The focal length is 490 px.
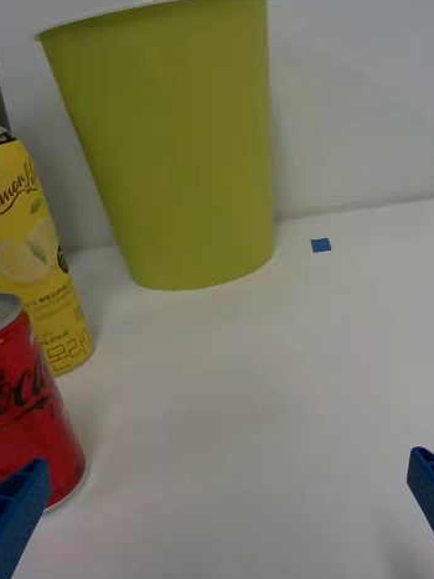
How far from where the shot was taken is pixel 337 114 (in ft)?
1.862

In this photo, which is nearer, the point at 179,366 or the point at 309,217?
the point at 179,366

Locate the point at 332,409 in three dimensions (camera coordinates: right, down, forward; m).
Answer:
(0.068, 0.071, 0.279)

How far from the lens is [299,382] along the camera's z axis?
1.009 feet

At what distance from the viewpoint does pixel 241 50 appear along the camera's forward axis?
1.296ft

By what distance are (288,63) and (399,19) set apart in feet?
0.402

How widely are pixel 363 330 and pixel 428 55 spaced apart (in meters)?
0.362

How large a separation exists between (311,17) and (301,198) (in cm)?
19.3

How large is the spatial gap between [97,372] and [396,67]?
0.457 meters

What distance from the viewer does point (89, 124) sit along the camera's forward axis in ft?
1.375

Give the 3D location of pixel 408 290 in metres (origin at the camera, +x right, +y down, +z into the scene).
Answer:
(0.157, 0.001, 0.394)

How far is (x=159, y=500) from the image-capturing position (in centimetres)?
23.9

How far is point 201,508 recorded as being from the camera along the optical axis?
23.0 centimetres

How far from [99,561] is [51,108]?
0.509m

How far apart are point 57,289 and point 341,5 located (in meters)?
0.420

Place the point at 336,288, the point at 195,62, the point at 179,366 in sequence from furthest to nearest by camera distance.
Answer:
1. the point at 336,288
2. the point at 195,62
3. the point at 179,366

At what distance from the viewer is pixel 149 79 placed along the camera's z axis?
1.251 ft

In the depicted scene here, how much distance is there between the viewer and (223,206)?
439 mm

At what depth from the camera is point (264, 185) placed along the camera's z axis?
1.540 feet

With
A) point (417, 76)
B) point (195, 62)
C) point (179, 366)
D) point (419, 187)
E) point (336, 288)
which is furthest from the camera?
point (419, 187)

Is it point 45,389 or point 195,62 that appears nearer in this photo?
point 45,389

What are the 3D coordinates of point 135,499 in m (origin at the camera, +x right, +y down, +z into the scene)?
(-0.042, 0.107, 0.242)
